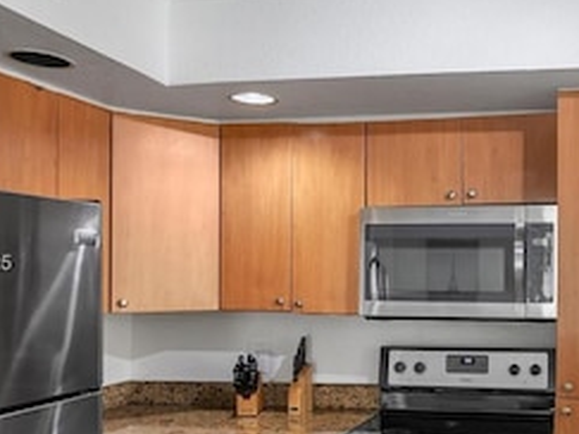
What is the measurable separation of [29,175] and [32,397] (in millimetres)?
862

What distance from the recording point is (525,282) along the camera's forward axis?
2339 mm

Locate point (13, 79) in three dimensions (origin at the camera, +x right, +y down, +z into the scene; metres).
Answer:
(-0.81, -0.42, 2.45)

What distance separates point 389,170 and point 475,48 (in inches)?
28.5

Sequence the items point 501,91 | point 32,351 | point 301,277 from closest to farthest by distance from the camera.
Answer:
1. point 32,351
2. point 501,91
3. point 301,277

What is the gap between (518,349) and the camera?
2617 millimetres

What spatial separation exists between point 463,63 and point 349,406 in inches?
62.8

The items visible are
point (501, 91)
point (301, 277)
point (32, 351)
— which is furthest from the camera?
point (301, 277)

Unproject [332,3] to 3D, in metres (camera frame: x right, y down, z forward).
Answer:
(0.16, -0.70, 2.33)

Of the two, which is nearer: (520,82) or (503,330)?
(520,82)

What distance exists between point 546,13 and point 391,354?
4.92 ft

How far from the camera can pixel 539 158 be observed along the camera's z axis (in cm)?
247

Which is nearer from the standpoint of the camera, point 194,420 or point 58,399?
point 58,399

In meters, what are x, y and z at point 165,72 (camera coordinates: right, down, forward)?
(-0.38, -0.49, 2.55)

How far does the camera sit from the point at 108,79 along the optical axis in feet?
8.32

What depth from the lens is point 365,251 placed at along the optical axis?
8.67 feet

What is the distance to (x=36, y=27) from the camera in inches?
80.9

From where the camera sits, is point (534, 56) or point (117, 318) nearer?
point (534, 56)

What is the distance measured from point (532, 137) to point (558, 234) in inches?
19.6

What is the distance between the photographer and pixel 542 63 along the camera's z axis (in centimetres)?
204

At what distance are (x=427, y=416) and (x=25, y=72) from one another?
187 centimetres

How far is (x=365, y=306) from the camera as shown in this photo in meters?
2.62

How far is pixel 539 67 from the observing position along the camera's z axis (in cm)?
204
